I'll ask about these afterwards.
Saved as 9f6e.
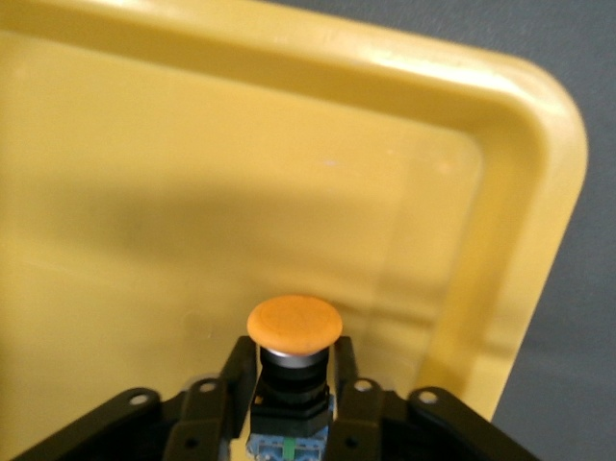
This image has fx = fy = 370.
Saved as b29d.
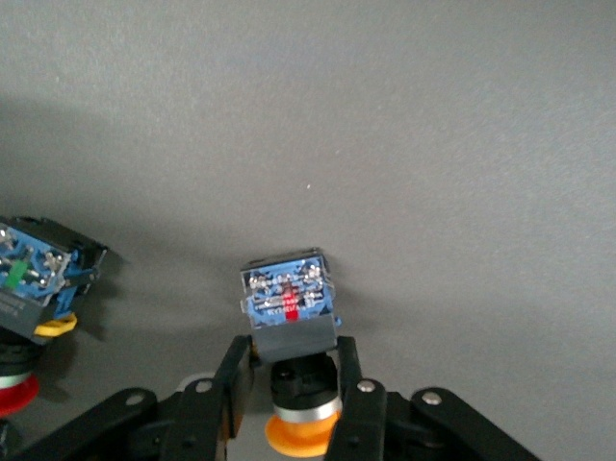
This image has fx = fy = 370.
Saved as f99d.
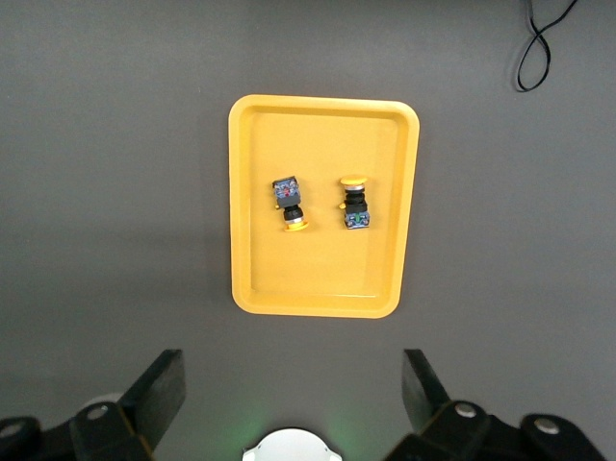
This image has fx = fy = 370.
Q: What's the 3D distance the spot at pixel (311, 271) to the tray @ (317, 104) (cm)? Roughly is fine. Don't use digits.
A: Twenty-six centimetres.
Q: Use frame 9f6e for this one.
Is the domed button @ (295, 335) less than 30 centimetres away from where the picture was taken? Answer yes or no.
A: Yes.
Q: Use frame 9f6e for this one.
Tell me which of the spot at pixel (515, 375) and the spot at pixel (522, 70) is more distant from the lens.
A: The spot at pixel (515, 375).
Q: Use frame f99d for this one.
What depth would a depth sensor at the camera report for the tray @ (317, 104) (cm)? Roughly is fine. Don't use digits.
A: Fifty-one centimetres.
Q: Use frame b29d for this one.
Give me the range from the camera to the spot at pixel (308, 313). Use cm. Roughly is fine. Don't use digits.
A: Fourteen centimetres.
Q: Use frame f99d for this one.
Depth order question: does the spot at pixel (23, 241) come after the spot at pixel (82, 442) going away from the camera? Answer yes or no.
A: Yes.
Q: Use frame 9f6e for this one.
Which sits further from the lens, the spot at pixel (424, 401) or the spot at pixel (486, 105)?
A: The spot at pixel (486, 105).
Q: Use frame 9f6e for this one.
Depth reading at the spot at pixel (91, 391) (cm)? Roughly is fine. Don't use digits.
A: Nineteen centimetres.
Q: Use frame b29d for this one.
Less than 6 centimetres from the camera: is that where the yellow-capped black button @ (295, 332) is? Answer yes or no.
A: No.
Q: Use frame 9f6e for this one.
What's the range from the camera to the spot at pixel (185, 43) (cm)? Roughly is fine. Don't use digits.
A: Fourteen centimetres.
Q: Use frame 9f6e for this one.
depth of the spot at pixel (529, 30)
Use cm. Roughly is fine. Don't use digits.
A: Fourteen centimetres.
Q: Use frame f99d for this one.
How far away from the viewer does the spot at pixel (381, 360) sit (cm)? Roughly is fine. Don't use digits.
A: Sixty-five centimetres.
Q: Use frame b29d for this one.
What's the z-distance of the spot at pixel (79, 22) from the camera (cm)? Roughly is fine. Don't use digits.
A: Seventeen centimetres.
